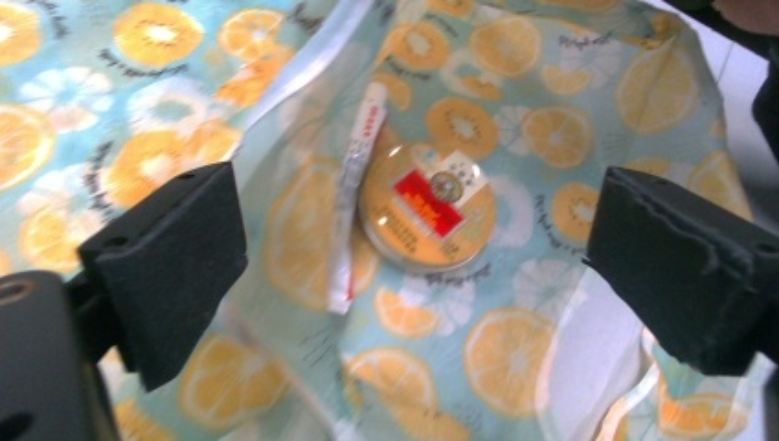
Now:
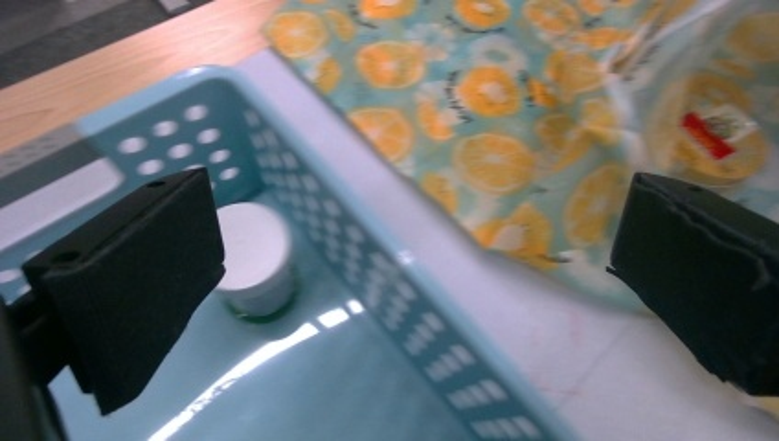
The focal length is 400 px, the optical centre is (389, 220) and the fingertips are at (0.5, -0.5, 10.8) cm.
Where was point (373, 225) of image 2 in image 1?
out of view
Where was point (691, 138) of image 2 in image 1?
[411, 211]
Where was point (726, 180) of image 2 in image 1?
[453, 263]
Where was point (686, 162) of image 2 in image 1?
[402, 249]
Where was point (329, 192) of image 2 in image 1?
out of view
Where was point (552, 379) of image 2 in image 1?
out of view
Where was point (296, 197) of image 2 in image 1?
out of view
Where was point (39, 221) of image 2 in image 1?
out of view
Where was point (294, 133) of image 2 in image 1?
out of view
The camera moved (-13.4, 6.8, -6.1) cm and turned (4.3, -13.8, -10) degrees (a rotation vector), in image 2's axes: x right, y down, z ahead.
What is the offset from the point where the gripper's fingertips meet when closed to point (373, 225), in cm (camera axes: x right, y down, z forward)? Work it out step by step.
In image 1: out of view, so can't triangulate
Depth by eye: about 14.6 cm
Right of the camera = (x - centre x) * depth / focal length = (373 - 389) * 14.6 / 400 = -0.6 cm
Down from the camera = (y - centre y) * depth / focal length = (225 - 220) * 14.6 / 400 = 0.2 cm
From the fingertips = (right, down, depth) - fingertips = (-0.6, 0.2, 14.6) - (0.5, -0.5, 10.8) = (-1.1, 0.7, 3.8) cm
Would closing now pinch that exact spot? no
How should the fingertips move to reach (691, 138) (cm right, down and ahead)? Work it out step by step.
In image 1: (411, 211)
Lens distortion: small
Corrected for the turn = (411, 211) rotated by (-4.3, 13.8, 10) degrees = (509, 254)
Shift in x = 509 - 691 = -182 px
Pixels from centre = 509 - 389 = 120 px
Depth = (focal length * move right - pixels from centre * move ahead) / shift = (400 * (-13.4) - 120 * (-6.1)) / (-182) = (-5360 - (-732)) / (-182) = -4628 / (-182) = 25.4 cm
Right of the camera: about 19.4 cm
Down from the camera: about -5.3 cm
From the fingertips = (right, down, depth) - fingertips = (19.4, -5.3, 25.4) - (0.5, -0.5, 10.8) = (18.9, -4.8, 14.6) cm
Would closing now pinch that exact spot? no
